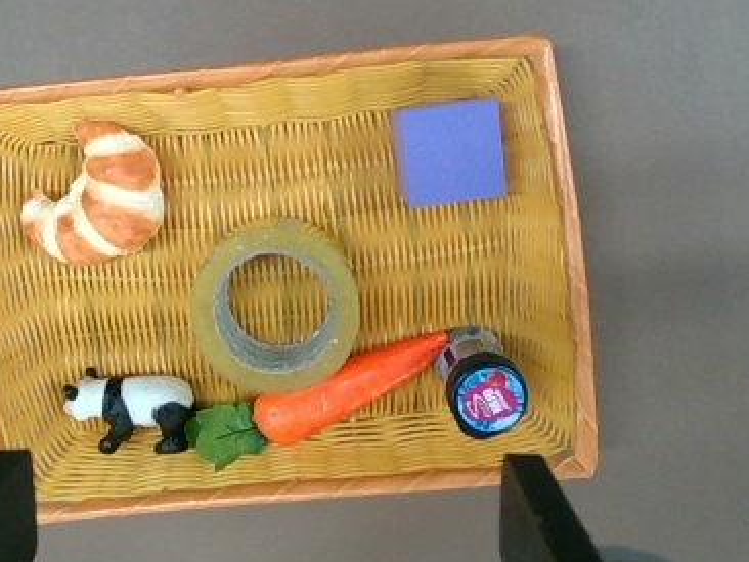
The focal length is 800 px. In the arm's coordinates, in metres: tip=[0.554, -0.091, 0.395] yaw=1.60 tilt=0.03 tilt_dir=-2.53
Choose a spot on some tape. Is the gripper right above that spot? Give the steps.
Tape: pixel (262, 366)
Where the gripper would land: (312, 265)
Gap right in the image ≈ -0.034 m
Gap up in the image ≈ -0.069 m
Image right, in the arm's axes = (cos(yaw), sin(yaw)) = (cos(1.60), sin(1.60)) = (-0.029, 1.000)
Image up, in the arm's axes = (-sin(yaw), cos(yaw)) = (-1.000, -0.029)
Move = gap right · image right + gap up · image up = -0.034 · (-0.029, 1.000) + (-0.069) · (-1.000, -0.029) = (0.070, -0.032) m
Target = tip + move = (0.554, -0.091) + (0.070, -0.032) = (0.624, -0.123) m
Length of the move = √(0.070² + (-0.032)²) = 0.077 m
Lined up (within 0.02 m)? 0.077 ≥ 0.02, so no
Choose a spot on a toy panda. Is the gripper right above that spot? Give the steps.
Toy panda: pixel (127, 401)
Where the gripper would land: (312, 265)
Gap right in the image ≈ -0.128 m
Gap up in the image ≈ -0.095 m
Image right, in the arm's axes = (cos(yaw), sin(yaw)) = (cos(1.60), sin(1.60)) = (-0.029, 1.000)
Image up, in the arm's axes = (-sin(yaw), cos(yaw)) = (-1.000, -0.029)
Move = gap right · image right + gap up · image up = -0.128 · (-0.029, 1.000) + (-0.095) · (-1.000, -0.029) = (0.099, -0.125) m
Target = tip + move = (0.554, -0.091) + (0.099, -0.125) = (0.653, -0.216) m
Length of the move = √(0.099² + (-0.125)²) = 0.159 m
Lined up (within 0.02 m)? 0.159 ≥ 0.02, so no
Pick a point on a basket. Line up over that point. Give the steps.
Basket: pixel (273, 139)
Where the gripper would land: (312, 265)
Gap right in the image ≈ -0.028 m
Gap up in the image ≈ 0.081 m
Image right, in the arm's axes = (cos(yaw), sin(yaw)) = (cos(1.60), sin(1.60)) = (-0.029, 1.000)
Image up, in the arm's axes = (-sin(yaw), cos(yaw)) = (-1.000, -0.029)
Move = gap right · image right + gap up · image up = -0.028 · (-0.029, 1.000) + 0.081 · (-1.000, -0.029) = (-0.080, -0.030) m
Target = tip + move = (0.554, -0.091) + (-0.080, -0.030) = (0.474, -0.121) m
Length of the move = √((-0.080)² + (-0.030)²) = 0.085 m
Lined up already (within 0.02 m)? 0.085 ≥ 0.02, so no
